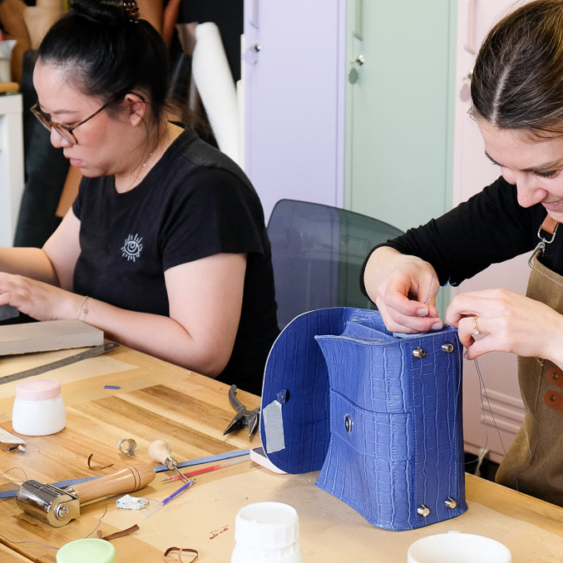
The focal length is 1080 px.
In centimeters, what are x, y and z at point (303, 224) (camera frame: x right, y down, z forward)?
(5, -12, 227)

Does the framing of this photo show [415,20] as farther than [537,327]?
Yes

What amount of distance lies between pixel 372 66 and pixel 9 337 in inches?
67.2

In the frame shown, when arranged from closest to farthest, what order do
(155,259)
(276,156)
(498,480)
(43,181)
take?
(498,480)
(155,259)
(276,156)
(43,181)

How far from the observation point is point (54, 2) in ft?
14.5

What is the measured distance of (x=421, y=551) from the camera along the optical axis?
105cm

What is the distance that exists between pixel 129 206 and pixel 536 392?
0.95m

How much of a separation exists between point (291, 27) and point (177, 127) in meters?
1.36

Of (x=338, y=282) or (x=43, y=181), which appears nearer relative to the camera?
(x=338, y=282)

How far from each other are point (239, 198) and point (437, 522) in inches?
35.7

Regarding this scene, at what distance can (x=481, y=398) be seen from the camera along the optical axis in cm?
311

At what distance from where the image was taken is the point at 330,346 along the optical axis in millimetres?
1363

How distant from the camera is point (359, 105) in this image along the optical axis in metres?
3.33

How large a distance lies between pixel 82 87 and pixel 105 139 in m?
0.10

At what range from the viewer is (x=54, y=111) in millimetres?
2091

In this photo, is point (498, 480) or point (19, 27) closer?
point (498, 480)

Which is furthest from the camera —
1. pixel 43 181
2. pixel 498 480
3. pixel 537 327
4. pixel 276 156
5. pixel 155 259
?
pixel 43 181

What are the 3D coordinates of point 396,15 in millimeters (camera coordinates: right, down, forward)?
(336, -778, 3170)

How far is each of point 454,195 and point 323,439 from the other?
1.77 metres

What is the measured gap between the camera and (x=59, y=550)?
1165 mm

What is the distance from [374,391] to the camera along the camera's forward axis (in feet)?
4.20

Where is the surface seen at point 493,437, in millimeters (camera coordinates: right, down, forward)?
(613, 452, 3106)

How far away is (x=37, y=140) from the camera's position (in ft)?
14.4
